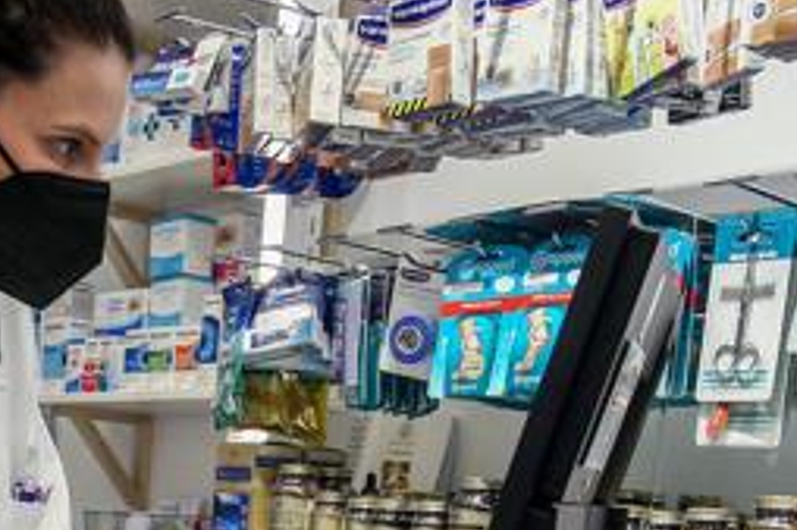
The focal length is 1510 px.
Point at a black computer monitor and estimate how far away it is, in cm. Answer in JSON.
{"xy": [575, 522], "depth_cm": 86.7}
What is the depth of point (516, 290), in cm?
143.6
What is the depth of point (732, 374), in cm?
130.3
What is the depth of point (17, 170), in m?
1.087
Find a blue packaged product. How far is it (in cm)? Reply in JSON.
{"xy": [538, 315], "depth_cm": 140.8}
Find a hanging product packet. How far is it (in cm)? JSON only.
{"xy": [751, 305], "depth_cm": 130.4}
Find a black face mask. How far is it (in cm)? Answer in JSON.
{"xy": [26, 227], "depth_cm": 110.4}
